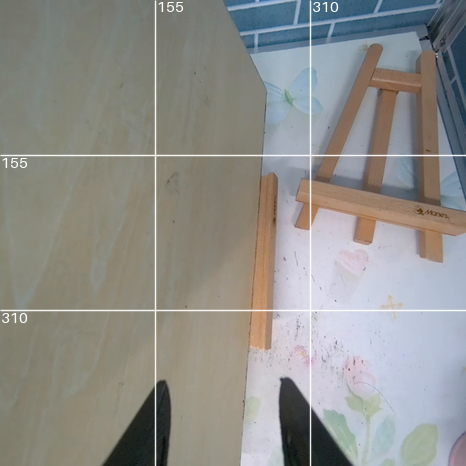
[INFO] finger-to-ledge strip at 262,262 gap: 21.7 centimetres
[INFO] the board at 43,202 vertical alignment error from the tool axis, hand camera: up: 5.3 centimetres
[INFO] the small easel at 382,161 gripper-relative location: right: 22.4 centimetres, up: 1.9 centimetres, forward: 30.9 centimetres
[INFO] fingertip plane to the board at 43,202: 4.2 centimetres
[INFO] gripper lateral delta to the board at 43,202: left: 7.4 centimetres
